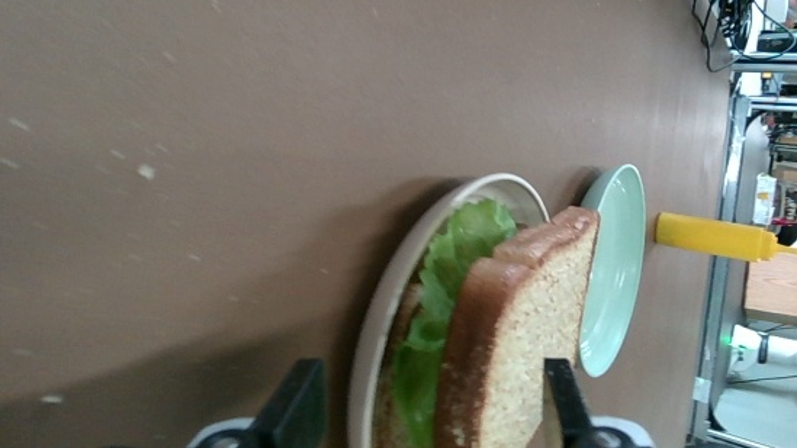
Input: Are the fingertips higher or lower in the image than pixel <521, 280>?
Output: The fingertips are lower in the image.
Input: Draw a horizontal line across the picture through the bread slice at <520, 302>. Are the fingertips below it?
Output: Yes.
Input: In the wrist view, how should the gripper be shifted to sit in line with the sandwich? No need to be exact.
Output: Shift 2 centimetres right and 1 centimetre up.
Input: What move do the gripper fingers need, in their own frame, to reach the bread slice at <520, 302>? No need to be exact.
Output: It's 3 centimetres right, 1 centimetre up and 6 centimetres forward.
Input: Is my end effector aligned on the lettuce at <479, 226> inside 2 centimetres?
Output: no
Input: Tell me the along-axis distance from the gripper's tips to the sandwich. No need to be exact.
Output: 5 centimetres forward.
